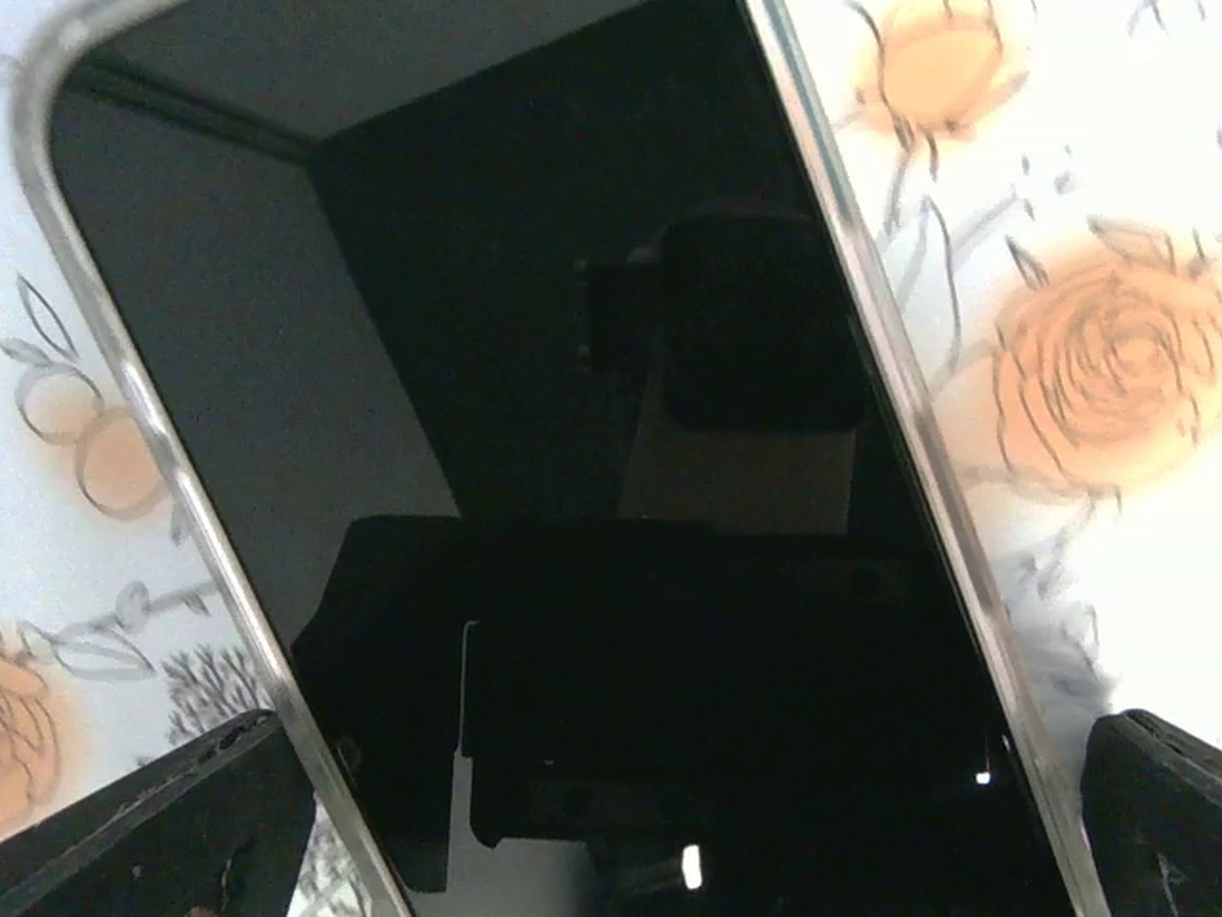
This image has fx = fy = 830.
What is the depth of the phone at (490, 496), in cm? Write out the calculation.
True span: about 8.5 cm
Edges: (227, 593), (908, 343)
Span in pixels = sqrt((908 - 227)^2 + (593 - 343)^2) = 725 px
Depth = focal length * true span / span in pixels = 830 * 8.5 / 725 = 9.7 cm
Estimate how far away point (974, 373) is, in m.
0.092
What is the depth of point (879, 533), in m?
0.092
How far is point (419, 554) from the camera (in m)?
0.095
